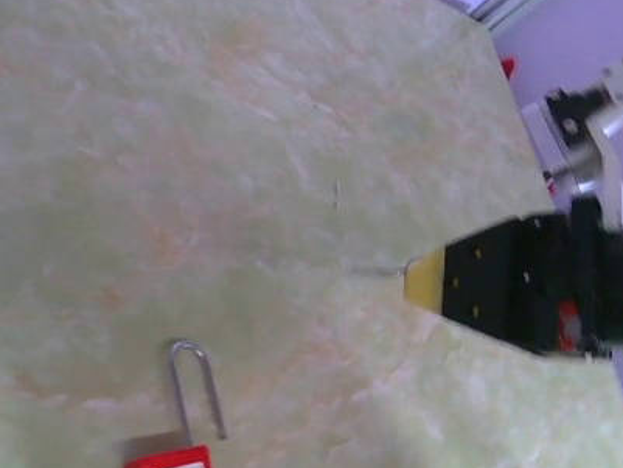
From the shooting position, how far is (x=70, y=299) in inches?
12.12

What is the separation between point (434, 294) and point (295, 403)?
0.123 metres

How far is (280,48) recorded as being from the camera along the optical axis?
0.515 m

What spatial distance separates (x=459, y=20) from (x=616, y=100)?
544 mm

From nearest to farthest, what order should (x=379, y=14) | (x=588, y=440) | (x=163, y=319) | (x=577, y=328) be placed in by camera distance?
(x=577, y=328), (x=163, y=319), (x=588, y=440), (x=379, y=14)

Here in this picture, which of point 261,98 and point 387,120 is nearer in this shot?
point 261,98

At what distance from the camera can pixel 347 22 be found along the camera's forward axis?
1.978 feet

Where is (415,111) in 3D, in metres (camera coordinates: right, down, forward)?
(0.102, -0.119, 0.615)

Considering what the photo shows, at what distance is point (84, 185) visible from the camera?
343 mm

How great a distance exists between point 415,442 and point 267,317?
14.1 cm

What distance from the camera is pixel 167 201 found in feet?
1.227

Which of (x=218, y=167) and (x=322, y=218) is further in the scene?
(x=322, y=218)

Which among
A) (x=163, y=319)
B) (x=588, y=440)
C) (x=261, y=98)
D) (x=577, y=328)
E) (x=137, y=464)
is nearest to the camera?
(x=577, y=328)

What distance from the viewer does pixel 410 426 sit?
421 mm

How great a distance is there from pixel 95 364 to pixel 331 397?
0.510 ft

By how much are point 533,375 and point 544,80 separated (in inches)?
16.66

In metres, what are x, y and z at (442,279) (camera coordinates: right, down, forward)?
(0.063, 0.022, 0.298)

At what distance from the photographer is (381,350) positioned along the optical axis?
43.7cm

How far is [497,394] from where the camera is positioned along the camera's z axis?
50.3 centimetres

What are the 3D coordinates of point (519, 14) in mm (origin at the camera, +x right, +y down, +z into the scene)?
(273, -286, 832)

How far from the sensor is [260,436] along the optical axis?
0.342 m

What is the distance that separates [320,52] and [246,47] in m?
0.089

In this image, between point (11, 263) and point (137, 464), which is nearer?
point (137, 464)
